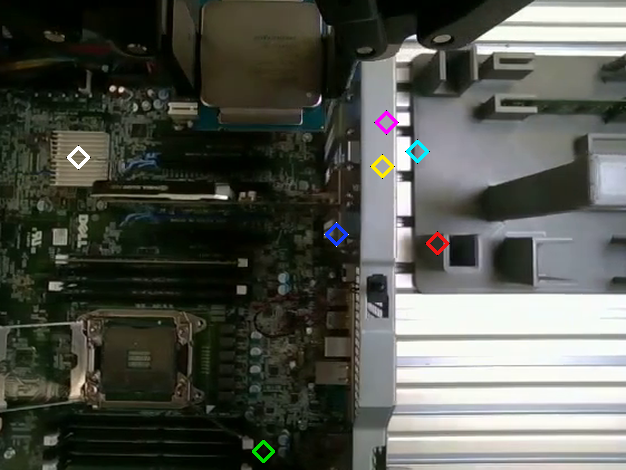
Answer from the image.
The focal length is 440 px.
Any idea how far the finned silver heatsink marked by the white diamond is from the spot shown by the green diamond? 27.6 cm
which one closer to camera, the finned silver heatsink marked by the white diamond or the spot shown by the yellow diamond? The spot shown by the yellow diamond
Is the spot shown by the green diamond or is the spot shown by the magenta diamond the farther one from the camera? The spot shown by the green diamond
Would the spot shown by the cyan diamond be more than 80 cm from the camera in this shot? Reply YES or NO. NO
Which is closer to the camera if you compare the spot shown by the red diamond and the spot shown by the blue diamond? The spot shown by the blue diamond
